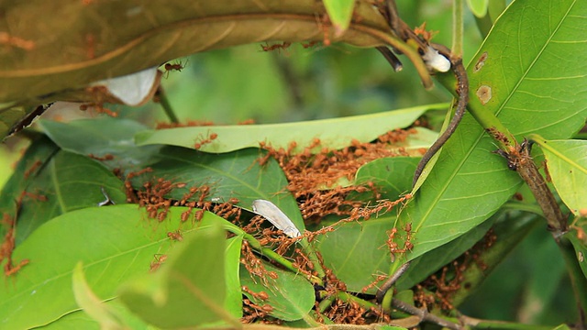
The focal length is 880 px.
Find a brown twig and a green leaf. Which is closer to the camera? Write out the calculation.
Brown twig: at (458, 112), depth ≈ 27.8 cm
Green leaf: at (289, 131), depth ≈ 35.8 cm
Comparison: 27.8 < 35.8
Answer: brown twig
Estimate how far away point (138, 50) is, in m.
0.25
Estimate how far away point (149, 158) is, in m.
0.34
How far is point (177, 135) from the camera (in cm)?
34.0
